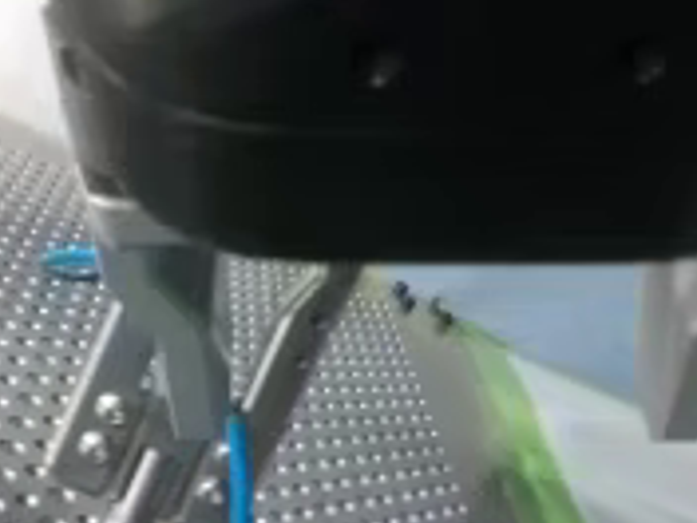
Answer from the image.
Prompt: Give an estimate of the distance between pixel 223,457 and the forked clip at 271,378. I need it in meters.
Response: Somewhere around 0.015 meters.

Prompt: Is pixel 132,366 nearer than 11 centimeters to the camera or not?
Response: No.

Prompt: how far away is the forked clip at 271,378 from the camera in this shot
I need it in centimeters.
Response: Depth: 18.2 centimeters.

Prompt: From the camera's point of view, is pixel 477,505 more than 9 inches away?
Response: Yes.

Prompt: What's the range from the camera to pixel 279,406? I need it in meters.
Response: Roughly 0.184 meters from the viewpoint.

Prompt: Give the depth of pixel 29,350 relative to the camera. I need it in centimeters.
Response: 48.0 centimeters from the camera.

